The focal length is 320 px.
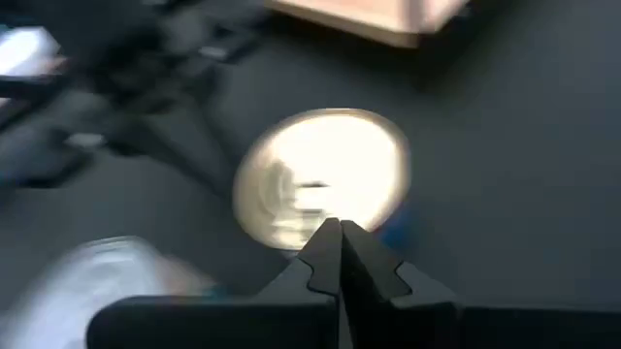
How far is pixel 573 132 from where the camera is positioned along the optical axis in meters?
0.175

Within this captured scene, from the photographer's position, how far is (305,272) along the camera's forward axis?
2.62 inches

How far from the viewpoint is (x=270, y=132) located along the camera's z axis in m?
0.260

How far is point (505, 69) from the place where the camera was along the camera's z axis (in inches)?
8.43

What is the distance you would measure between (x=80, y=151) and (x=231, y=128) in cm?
11.8

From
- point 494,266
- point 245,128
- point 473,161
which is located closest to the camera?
point 494,266

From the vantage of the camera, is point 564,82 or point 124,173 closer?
point 564,82

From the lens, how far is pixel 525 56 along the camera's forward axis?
0.213 m

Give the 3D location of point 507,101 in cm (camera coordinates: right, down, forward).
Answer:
(12.7, -4.8, 20.0)

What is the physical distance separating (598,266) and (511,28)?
0.177 m

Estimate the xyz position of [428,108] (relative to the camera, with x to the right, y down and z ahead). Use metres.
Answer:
(0.082, -0.048, 0.219)

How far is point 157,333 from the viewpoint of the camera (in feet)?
0.110

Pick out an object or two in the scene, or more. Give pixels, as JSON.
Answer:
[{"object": "gold-topped tin", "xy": [320, 179]}]

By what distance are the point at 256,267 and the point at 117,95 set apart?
13.4 cm

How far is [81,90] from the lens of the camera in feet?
1.459

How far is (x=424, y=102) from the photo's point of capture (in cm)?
22.2

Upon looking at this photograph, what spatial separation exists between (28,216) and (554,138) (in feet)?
1.489

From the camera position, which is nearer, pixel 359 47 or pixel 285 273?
pixel 285 273
